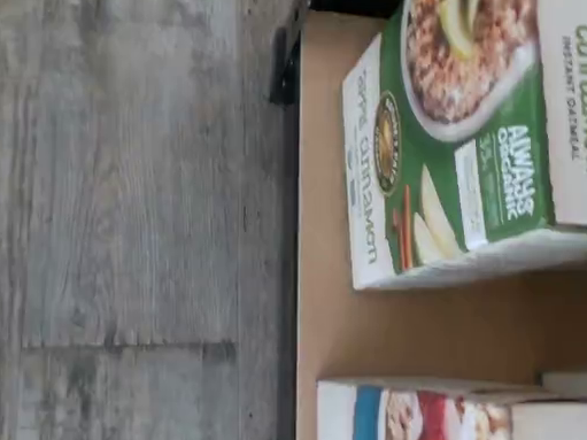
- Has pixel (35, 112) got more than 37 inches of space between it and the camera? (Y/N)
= N
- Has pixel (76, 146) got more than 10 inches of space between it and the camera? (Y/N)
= Y
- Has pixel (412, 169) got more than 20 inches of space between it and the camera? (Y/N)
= N
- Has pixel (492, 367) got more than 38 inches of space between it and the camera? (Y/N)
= N
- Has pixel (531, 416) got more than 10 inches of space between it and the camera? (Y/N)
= N
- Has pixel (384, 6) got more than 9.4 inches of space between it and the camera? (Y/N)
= Y
